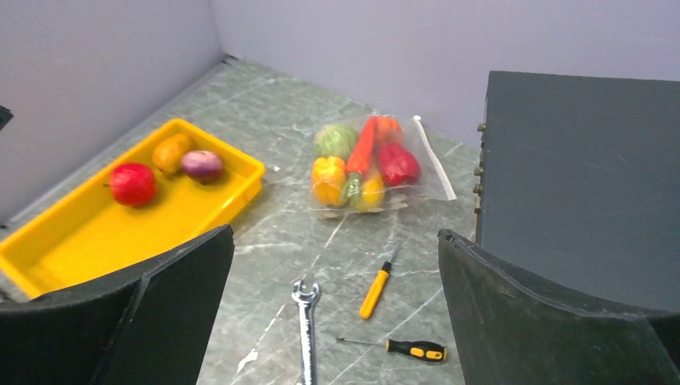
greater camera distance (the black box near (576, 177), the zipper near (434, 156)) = the zipper
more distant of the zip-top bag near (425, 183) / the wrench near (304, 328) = the zip-top bag
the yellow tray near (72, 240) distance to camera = 60.7 centimeters
